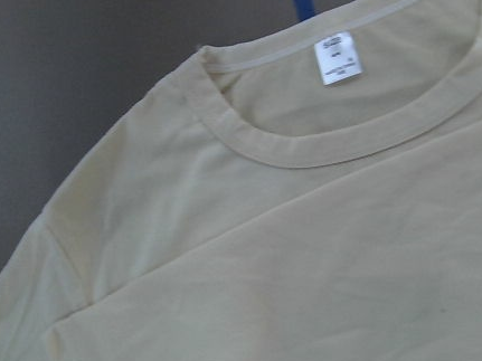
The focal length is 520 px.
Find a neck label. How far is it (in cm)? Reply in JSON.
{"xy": [338, 57], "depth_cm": 28.6}
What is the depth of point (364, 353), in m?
0.255
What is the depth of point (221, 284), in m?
0.287
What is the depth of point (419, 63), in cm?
27.1
